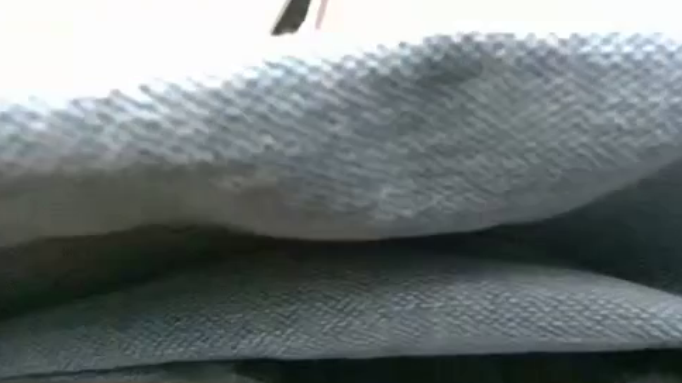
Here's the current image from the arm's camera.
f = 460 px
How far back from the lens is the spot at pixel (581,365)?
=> 6.2 cm
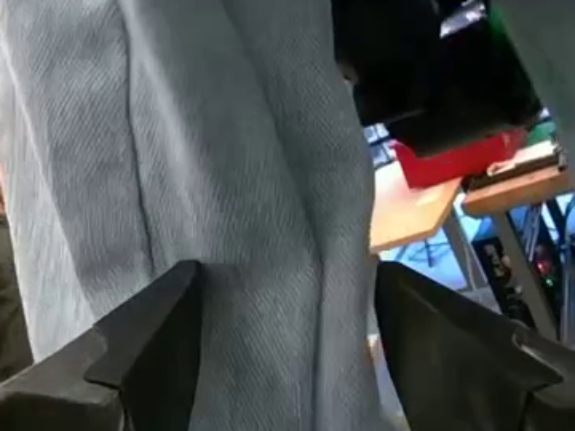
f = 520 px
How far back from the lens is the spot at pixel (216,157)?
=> 10.5 cm
